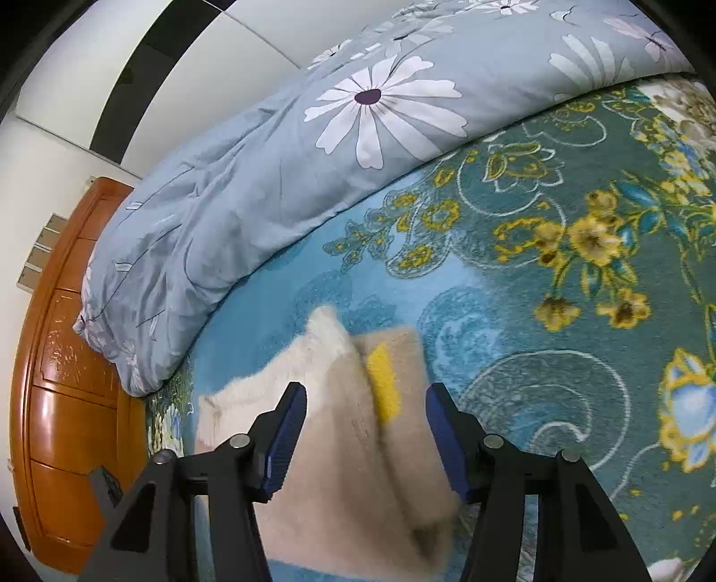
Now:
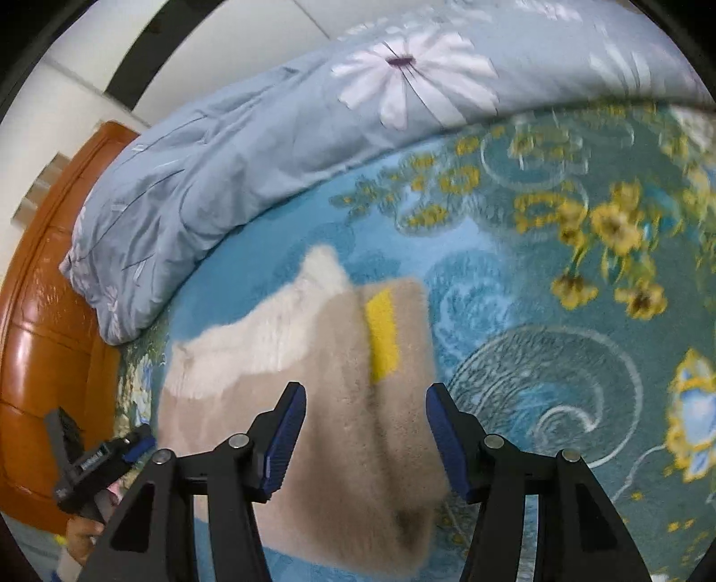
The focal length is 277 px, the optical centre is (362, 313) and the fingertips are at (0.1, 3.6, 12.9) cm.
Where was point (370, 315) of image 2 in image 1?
[372, 368]
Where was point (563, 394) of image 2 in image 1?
[554, 411]
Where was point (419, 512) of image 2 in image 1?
[436, 527]
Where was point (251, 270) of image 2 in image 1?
[261, 321]
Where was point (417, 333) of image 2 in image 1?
[414, 378]
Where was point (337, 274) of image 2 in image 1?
[339, 332]
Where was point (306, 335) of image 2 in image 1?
[319, 387]
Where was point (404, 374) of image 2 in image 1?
[406, 417]
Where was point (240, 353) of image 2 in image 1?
[264, 404]
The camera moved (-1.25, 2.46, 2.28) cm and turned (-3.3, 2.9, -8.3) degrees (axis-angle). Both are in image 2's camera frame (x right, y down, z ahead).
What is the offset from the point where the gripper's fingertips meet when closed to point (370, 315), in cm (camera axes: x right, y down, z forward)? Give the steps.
Match in image 1: (372, 368)
Lens distortion: small
With the camera's turn undone = (372, 368) rotated by (3.3, -2.9, 8.3) degrees = (351, 351)
Parallax in y = 351 - 315 = 36 px
Pixels from centre = 351 - 313 = 38 px
Depth = (focal length × move down - pixels from centre × move ahead) / parallax = (277 × 2.46 - 38 × 2.28) / 36 = (681.42 - 86.64) / 36 = 594.78 / 36 = 16.5 cm
Right of the camera = (x - centre x) × depth / focal length = (370 - 362) × 16.5 / 277 = 0.5 cm
Down from the camera = (y - centre y) × depth / focal length = (315 - 313) × 16.5 / 277 = 0.1 cm
Offset = (right, down, depth) - fingertips = (0.5, 0.1, 16.5) - (0.1, 3.6, 12.9) = (0.4, -3.5, 3.6) cm
Would the fingertips close on that exact spot? no
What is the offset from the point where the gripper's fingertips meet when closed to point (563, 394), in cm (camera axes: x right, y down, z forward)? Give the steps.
Match in image 1: (554, 411)
Lens distortion: too large to triangulate
Depth ≈ 13.0 cm
Right of the camera ≈ 12.2 cm
Down from the camera ≈ 4.9 cm
Offset = (right, down, depth) - fingertips = (12.2, 4.9, 13.0) - (0.1, 3.6, 12.9) = (12.1, 1.3, 0.1) cm
Would the fingertips close on that exact spot? no
